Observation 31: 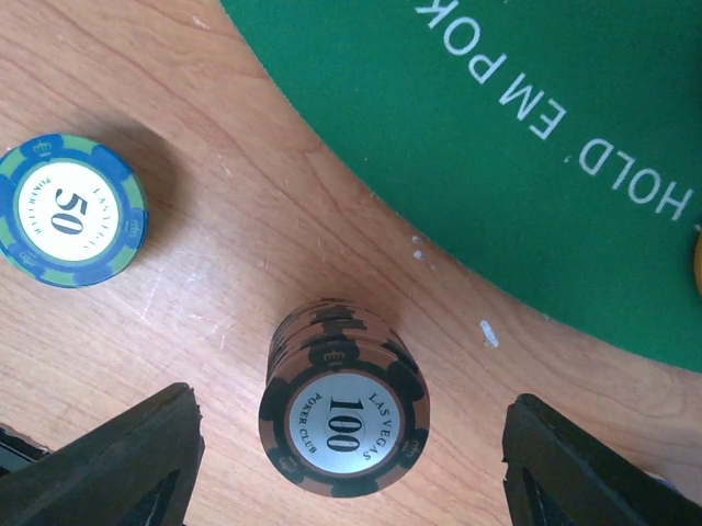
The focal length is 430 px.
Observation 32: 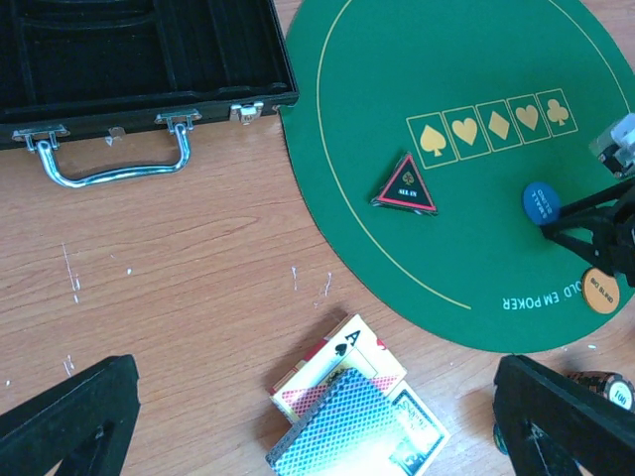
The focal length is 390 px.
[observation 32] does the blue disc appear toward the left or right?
Right.
